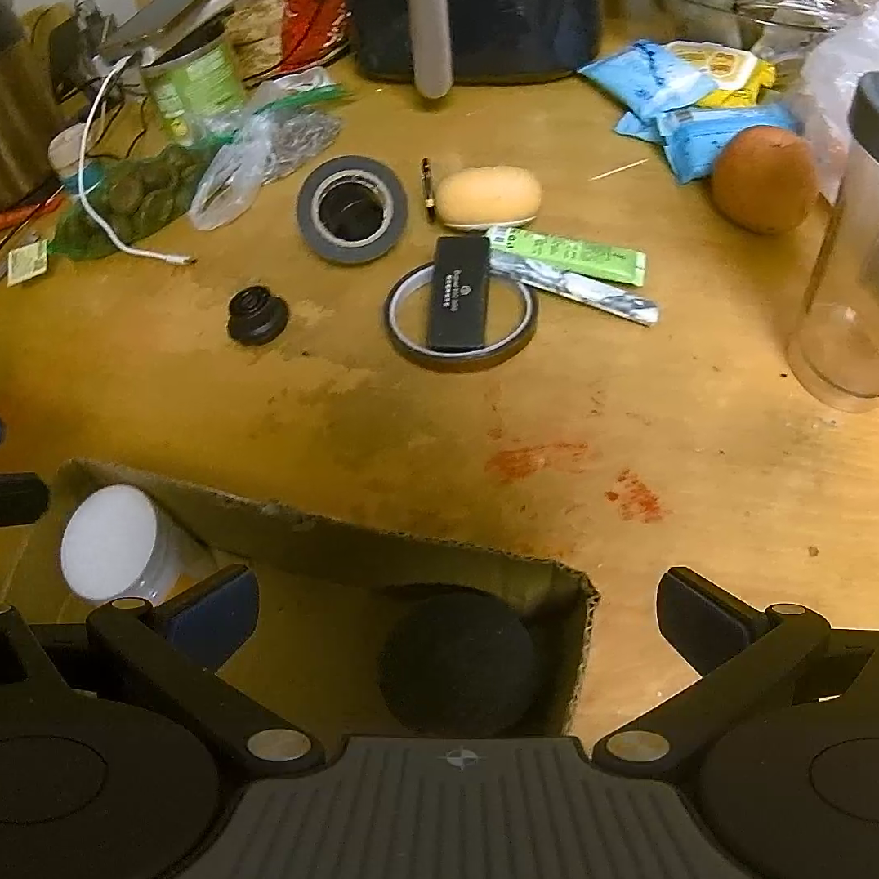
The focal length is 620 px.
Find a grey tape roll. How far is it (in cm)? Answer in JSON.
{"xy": [352, 208], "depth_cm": 38.5}
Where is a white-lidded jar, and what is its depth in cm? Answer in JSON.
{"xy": [113, 542], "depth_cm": 22.4}
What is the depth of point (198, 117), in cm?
50.0
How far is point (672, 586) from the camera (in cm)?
12.0
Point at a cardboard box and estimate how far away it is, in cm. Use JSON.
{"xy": [321, 533], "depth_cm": 22.6}
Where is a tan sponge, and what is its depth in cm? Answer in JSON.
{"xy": [489, 197], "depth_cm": 37.0}
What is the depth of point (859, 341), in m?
0.26
